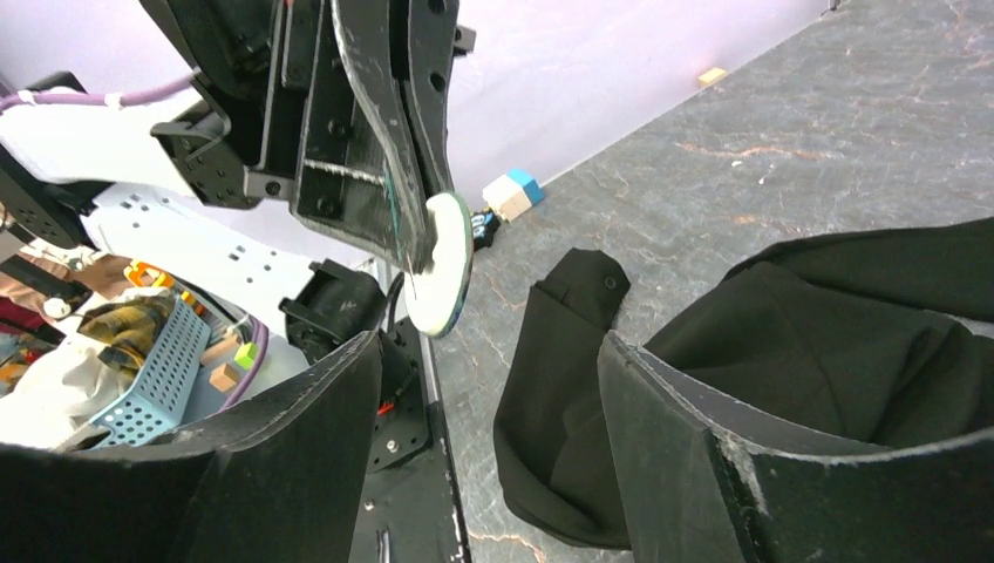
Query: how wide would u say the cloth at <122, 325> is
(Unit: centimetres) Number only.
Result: 9.2
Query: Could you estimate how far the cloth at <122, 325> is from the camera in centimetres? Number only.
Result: 69.7
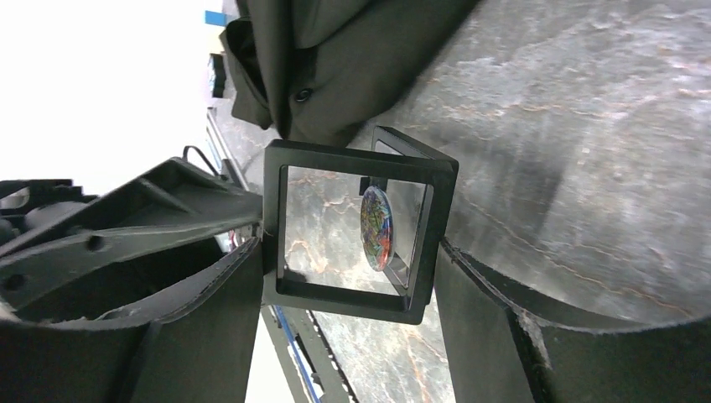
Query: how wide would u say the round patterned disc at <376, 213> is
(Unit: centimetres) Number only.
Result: 1.3
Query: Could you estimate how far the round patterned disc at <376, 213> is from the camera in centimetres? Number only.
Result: 14.3
